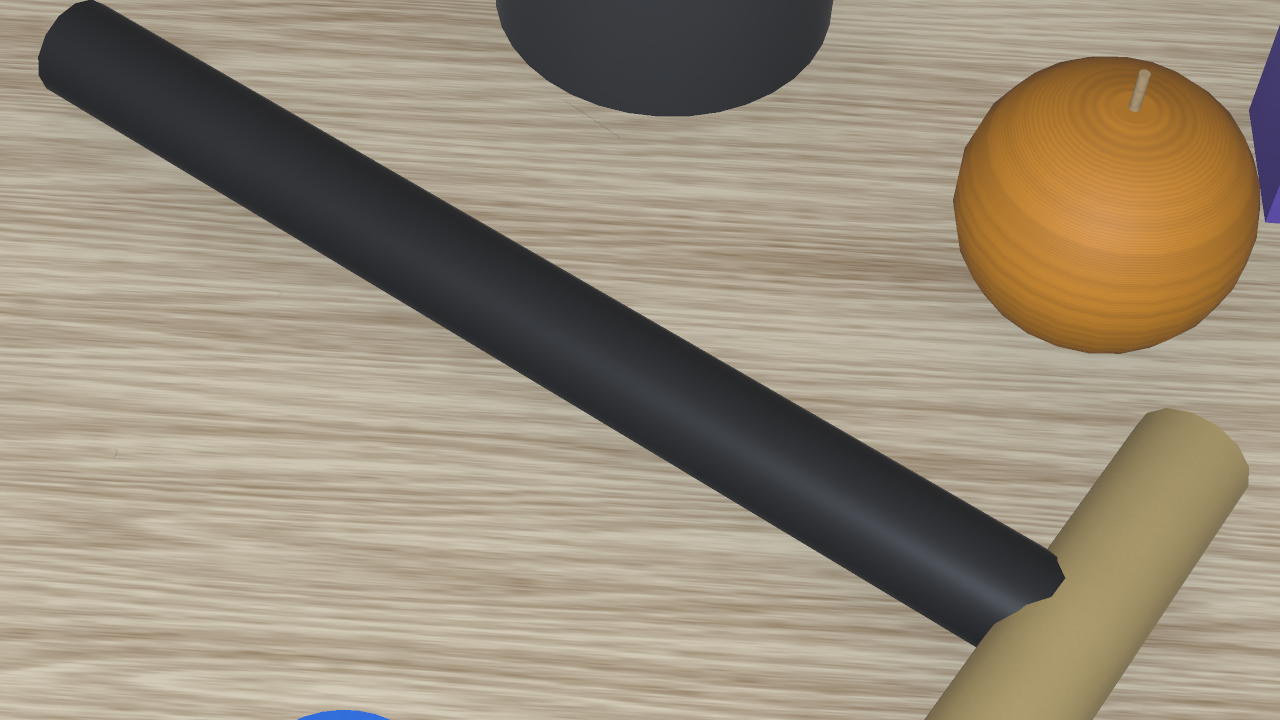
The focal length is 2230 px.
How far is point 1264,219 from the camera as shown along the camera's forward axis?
54.4cm

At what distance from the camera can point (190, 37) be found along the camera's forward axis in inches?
22.36

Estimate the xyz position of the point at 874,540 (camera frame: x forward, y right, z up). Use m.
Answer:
(0.457, 0.048, -0.037)

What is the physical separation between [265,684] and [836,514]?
0.122m

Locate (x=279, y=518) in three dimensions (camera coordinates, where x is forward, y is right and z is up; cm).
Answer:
(47.9, -7.7, -3.4)

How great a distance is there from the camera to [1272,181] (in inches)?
21.22

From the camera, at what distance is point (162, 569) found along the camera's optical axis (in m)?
0.470

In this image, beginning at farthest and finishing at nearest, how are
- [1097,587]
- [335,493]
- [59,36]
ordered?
[59,36] > [335,493] > [1097,587]

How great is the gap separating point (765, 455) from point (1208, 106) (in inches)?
4.90

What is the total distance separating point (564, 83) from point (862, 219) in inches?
3.28

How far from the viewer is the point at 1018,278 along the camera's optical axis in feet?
1.591

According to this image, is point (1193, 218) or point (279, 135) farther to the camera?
point (279, 135)

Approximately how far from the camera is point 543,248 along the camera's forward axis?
0.529 meters

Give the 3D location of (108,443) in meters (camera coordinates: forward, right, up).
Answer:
(0.489, -0.116, -0.018)

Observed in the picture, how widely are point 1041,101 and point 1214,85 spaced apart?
4.20 inches

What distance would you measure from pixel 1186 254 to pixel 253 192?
20.9cm

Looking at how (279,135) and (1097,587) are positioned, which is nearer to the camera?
(1097,587)

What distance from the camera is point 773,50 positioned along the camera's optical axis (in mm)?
551

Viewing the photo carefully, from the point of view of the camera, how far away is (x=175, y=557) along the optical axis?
0.472 meters

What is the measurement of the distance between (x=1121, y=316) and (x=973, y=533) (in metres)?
0.064

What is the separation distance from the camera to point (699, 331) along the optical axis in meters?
0.515

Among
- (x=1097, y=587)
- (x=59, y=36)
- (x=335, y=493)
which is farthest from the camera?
(x=59, y=36)

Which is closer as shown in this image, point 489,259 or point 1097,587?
point 1097,587
